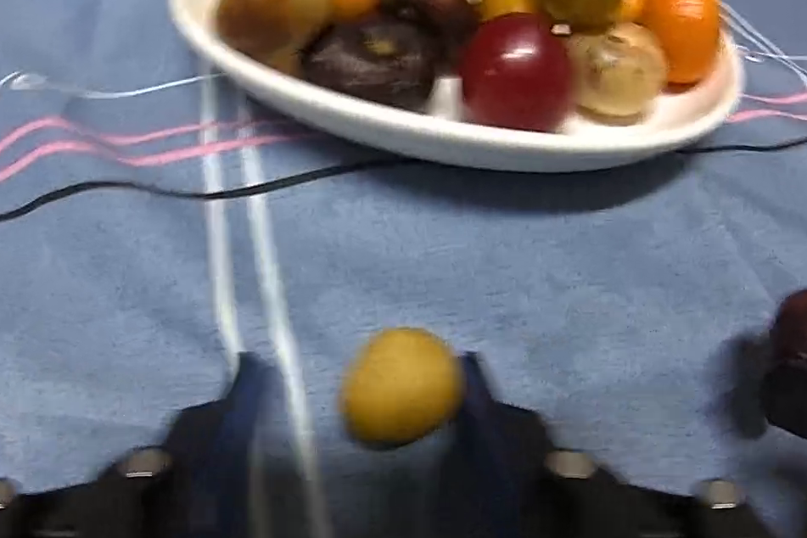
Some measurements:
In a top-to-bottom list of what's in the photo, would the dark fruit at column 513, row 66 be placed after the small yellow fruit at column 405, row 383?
no
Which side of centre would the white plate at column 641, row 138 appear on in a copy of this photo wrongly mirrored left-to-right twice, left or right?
right
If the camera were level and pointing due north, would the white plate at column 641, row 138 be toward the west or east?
east
